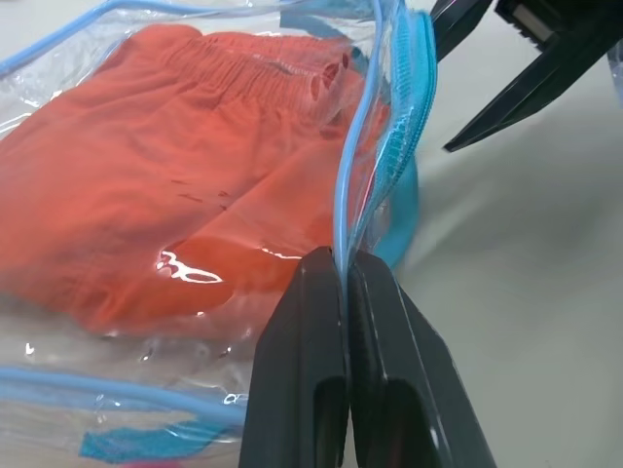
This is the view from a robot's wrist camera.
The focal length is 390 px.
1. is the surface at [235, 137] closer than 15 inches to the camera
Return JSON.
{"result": true}
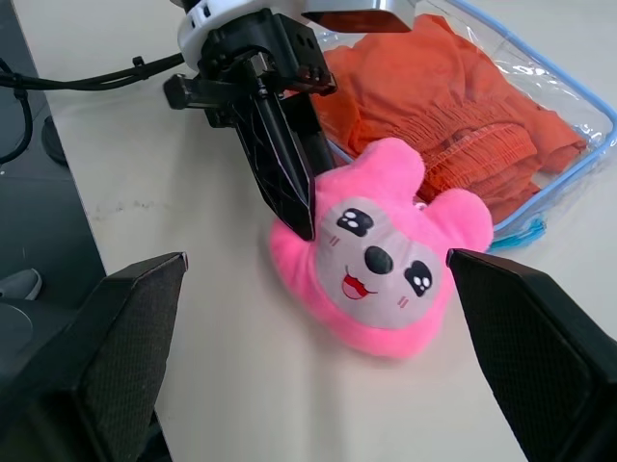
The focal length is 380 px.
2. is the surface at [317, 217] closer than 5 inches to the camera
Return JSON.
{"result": false}
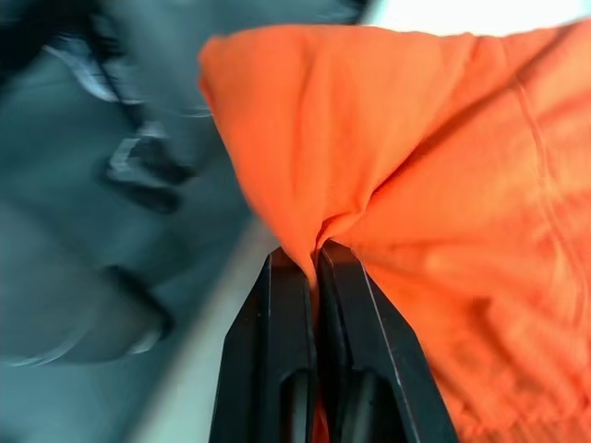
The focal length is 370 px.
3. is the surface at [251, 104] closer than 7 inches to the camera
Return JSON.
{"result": true}
